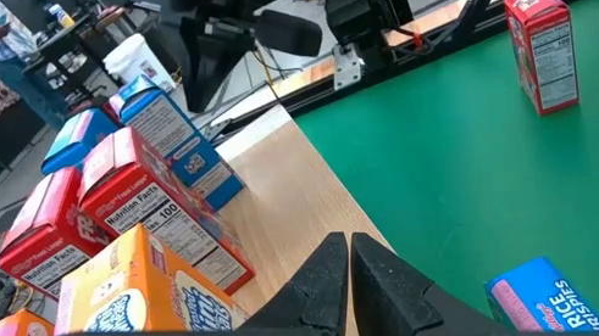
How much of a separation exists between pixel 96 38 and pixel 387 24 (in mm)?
4136

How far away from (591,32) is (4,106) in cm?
632.5

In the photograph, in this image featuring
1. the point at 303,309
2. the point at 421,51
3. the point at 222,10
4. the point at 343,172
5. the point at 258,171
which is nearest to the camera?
the point at 303,309

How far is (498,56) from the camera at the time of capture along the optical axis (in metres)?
0.57

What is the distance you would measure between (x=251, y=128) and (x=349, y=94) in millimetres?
292

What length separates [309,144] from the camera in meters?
0.38

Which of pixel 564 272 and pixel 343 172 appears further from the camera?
pixel 343 172

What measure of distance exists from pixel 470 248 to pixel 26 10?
4.43 m

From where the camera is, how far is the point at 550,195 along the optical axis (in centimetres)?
37.6

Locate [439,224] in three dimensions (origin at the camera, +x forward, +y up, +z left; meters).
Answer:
(0.416, -0.061, -0.150)

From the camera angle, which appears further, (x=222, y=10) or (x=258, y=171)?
(x=258, y=171)

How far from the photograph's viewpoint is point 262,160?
39.8cm

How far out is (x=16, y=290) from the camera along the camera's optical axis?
2686 millimetres

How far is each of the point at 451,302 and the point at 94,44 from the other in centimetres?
461.9

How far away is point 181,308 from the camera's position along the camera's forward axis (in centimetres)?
14.9

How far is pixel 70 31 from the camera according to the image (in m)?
3.70

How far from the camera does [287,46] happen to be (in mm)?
299

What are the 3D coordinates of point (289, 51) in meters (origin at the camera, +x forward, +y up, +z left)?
(0.301, 0.087, 0.007)

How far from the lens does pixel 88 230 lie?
240mm

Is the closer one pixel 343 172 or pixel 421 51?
pixel 343 172

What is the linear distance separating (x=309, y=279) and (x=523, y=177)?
0.41 metres

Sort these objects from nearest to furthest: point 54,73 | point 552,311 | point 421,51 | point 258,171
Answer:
point 552,311 → point 258,171 → point 421,51 → point 54,73

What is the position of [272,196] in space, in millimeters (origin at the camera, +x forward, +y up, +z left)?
(347, -25, 23)
